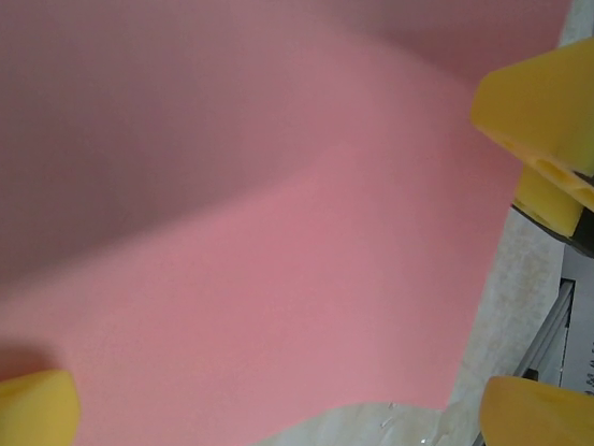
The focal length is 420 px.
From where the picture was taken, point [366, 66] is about 163 mm away.
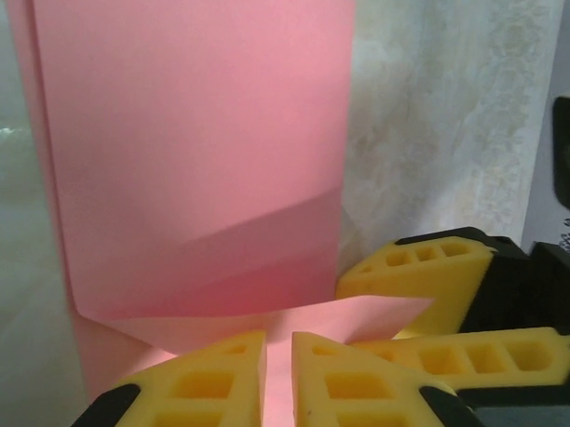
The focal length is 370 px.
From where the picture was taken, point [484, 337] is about 93 mm away.
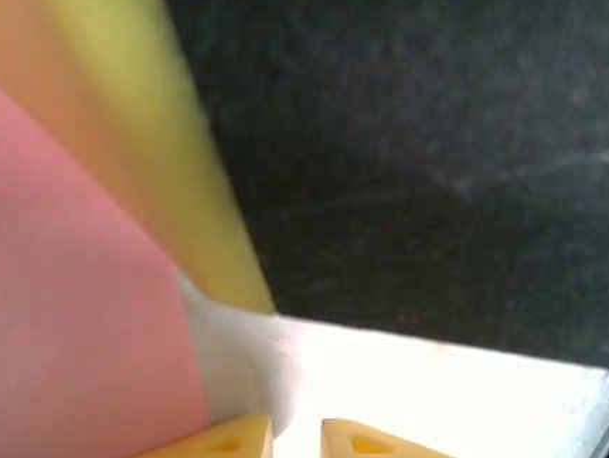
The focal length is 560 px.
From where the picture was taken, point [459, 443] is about 160 mm away.
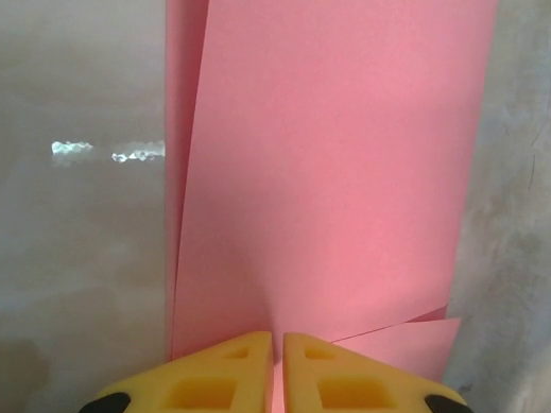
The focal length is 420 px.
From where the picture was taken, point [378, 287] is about 117 mm away.
